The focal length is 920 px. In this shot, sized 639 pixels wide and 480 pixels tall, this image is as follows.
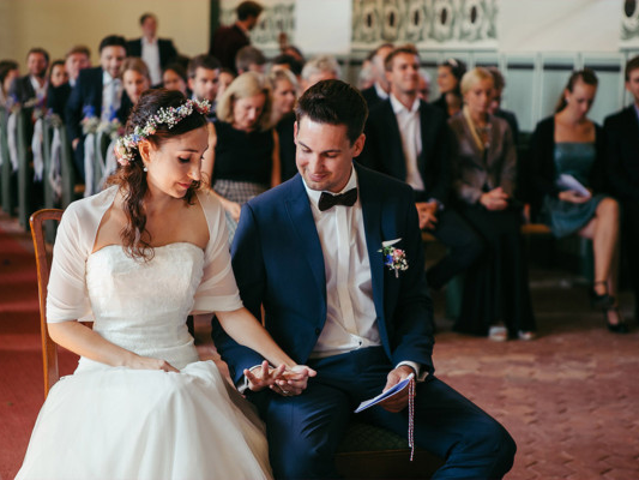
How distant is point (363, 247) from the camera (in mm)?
2805

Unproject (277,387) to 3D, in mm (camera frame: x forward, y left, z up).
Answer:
(2511, 115, -402)

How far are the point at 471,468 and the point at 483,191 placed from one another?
3.58 metres

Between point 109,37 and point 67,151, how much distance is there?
1.38 metres

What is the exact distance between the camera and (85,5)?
13.7 meters

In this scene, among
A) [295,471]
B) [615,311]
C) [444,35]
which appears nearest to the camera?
[295,471]

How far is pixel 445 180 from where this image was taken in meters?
5.75

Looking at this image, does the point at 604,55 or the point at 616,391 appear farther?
the point at 604,55

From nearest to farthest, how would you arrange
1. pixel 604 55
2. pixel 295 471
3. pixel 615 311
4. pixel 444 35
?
pixel 295 471 → pixel 615 311 → pixel 604 55 → pixel 444 35

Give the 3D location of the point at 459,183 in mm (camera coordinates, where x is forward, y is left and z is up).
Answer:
(5839, -893, 362)

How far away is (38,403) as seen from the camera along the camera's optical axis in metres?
4.18

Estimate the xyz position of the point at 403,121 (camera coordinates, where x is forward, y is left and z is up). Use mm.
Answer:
(5720, -523, 737)

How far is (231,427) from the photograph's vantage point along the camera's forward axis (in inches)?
94.0

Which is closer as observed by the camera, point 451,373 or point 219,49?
point 451,373

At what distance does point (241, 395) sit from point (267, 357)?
17 cm

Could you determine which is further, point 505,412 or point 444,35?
point 444,35

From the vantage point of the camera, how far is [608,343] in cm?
547

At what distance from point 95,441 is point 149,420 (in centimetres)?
14

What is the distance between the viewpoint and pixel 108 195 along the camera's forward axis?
2658mm

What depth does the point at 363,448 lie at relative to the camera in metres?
2.55

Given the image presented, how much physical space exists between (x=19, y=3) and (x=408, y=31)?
6.37 metres

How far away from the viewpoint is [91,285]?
2.58m

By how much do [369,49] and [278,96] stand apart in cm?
513
